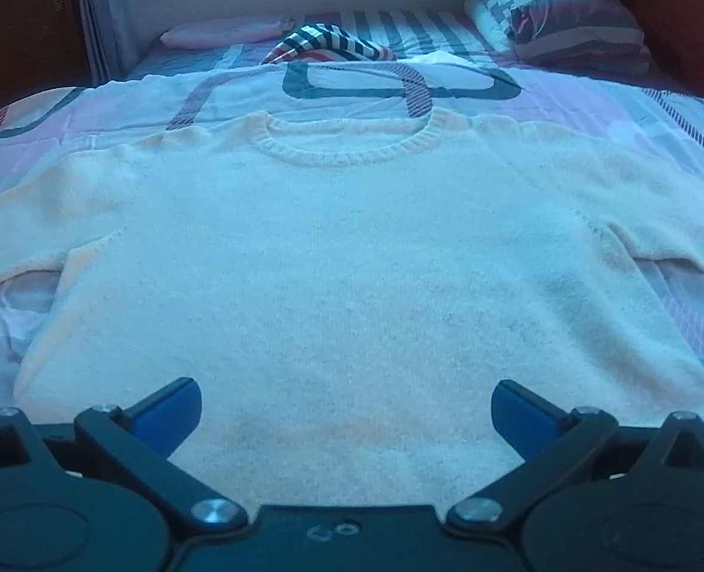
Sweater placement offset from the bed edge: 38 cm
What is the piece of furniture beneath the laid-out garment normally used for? Sleeping or resting
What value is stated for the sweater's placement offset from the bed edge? The stated placement offset is 38 cm.
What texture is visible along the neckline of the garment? The neckline has a ribbed texture.
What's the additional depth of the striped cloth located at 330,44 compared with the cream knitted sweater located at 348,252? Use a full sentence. The additional distance from the camera to the striped cloth located at 330,44, beyond the cream knitted sweater located at 348,252, is 60.4 cm.
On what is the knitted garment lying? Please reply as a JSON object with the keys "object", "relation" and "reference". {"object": "knitted sweater", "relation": "on", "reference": "bed"}
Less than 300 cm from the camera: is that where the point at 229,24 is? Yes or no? Yes.
